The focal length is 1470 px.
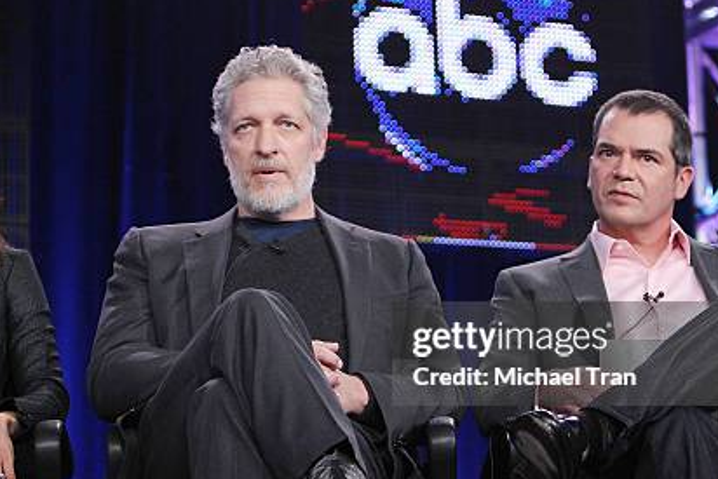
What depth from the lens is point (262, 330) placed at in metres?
2.43

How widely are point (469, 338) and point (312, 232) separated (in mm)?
411

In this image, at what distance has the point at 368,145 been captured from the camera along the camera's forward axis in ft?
16.5

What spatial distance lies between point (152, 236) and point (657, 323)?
113 centimetres

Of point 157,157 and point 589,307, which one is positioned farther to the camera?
point 157,157

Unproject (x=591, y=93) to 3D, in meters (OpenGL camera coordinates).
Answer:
(0.82, 0.52, -5.23)

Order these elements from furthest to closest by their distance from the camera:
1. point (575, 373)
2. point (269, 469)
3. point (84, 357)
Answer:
point (84, 357) → point (575, 373) → point (269, 469)

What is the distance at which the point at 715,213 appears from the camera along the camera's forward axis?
217 inches

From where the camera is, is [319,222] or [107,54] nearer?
[319,222]

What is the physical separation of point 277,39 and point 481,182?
0.87 metres

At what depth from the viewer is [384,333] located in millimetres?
3006

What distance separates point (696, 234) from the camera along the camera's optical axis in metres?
5.59

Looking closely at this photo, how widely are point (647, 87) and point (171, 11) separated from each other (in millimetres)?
1719

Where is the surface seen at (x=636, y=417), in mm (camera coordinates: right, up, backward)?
(496, -317, -2646)

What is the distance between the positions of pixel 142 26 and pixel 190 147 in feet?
1.48

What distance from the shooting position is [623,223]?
3.40 meters

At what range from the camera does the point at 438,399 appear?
2795 millimetres

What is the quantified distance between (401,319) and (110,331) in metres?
0.60

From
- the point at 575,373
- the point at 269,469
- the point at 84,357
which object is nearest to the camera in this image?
the point at 269,469

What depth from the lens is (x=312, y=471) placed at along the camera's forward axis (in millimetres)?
2315

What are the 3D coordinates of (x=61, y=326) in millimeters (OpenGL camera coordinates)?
(-1020, -299, -5001)

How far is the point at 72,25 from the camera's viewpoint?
199 inches

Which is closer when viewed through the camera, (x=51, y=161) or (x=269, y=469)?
(x=269, y=469)
